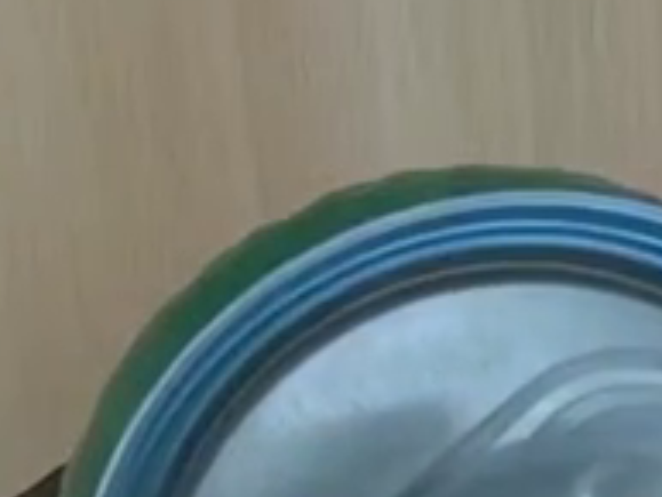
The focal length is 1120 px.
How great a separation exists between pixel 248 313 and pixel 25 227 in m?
0.128

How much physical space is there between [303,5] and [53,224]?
0.056m

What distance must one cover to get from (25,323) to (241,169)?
0.044m

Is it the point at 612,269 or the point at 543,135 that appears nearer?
the point at 612,269

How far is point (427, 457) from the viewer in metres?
0.067

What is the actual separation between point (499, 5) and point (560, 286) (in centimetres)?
13.4

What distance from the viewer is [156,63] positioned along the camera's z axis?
0.191m

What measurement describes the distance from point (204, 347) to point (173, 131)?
4.96 inches

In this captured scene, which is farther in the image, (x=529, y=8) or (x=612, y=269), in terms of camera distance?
(x=529, y=8)

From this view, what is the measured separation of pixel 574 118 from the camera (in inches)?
7.62

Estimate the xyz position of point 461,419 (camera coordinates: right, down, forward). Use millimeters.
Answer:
(8, 11, 67)

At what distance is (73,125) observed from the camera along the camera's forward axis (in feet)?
0.623

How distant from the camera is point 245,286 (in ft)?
0.227

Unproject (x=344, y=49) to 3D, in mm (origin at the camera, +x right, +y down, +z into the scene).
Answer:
(2, -33, 193)

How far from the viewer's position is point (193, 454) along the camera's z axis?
0.068m

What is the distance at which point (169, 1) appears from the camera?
19.2 cm

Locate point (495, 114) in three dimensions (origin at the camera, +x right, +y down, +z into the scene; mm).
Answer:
(28, -23, 193)

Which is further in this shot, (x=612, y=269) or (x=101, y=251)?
(x=101, y=251)

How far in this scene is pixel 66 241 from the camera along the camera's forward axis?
18.8 centimetres

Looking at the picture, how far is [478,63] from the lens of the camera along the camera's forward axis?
0.635 ft
